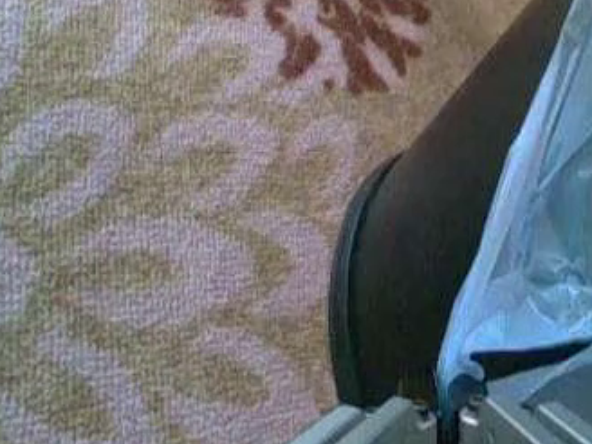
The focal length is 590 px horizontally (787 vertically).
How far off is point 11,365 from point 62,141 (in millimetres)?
87

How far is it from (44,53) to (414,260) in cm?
21.0

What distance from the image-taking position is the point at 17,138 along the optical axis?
311 millimetres

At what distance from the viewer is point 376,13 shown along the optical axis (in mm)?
450

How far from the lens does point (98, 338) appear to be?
29.3cm

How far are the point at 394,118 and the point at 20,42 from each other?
230 millimetres

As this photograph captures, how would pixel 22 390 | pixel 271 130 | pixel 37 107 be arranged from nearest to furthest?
pixel 22 390 → pixel 37 107 → pixel 271 130

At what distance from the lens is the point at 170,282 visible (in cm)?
31.5

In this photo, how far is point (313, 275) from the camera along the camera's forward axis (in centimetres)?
35.0

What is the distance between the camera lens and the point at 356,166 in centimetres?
39.1

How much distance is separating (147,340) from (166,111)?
10.2 centimetres

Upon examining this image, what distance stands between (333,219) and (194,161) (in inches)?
3.41

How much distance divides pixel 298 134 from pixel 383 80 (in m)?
0.09

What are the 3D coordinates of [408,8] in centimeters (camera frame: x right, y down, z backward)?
(9.3, -13.1, -46.8)

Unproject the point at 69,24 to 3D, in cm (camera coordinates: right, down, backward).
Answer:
(-12.0, -8.1, -34.2)

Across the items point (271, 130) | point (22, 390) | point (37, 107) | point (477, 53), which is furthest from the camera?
point (477, 53)

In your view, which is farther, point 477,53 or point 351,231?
point 477,53

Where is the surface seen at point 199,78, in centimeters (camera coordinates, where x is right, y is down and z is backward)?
(-5.5, -6.4, -36.4)

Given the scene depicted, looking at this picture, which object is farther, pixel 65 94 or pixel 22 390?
pixel 65 94

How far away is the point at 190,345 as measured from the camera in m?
0.31

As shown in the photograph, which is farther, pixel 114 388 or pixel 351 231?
pixel 351 231

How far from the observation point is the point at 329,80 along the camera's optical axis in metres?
0.41

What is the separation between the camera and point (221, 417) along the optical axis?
0.991 feet
